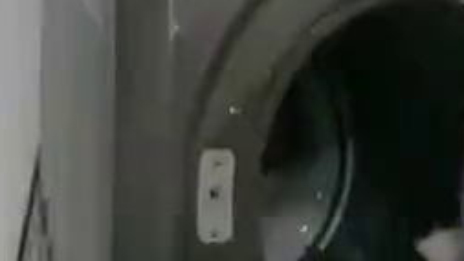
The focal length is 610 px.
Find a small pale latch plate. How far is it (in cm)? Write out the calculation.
Position in the image: (215, 195)
Endpoints: (214, 243), (217, 150)
Apparent size = √((217 − 214)² + (243 − 150)²) = 93 px
Actual size ≈ 8.6 cm
Distance from the camera = focal length × actual size / apparent size = 610 × 8.6 / 93 = 56.4 cm
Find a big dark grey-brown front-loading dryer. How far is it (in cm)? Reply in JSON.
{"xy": [131, 81], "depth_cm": 54.7}
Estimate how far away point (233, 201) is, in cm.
56.9
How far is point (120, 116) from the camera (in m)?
0.548
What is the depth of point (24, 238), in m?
1.182
